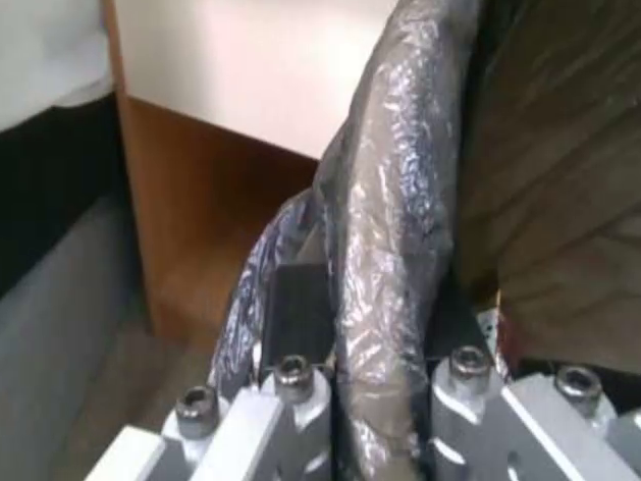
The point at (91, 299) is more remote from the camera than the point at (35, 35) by 0.139 m.
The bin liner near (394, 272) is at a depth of 0.107 m.
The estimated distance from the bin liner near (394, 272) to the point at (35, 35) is 0.422 m.
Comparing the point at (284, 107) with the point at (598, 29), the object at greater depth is the point at (284, 107).
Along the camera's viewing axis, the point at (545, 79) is 0.192 m out.
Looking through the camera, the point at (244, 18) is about 0.402 m away.
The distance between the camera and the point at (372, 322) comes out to 0.104 m.
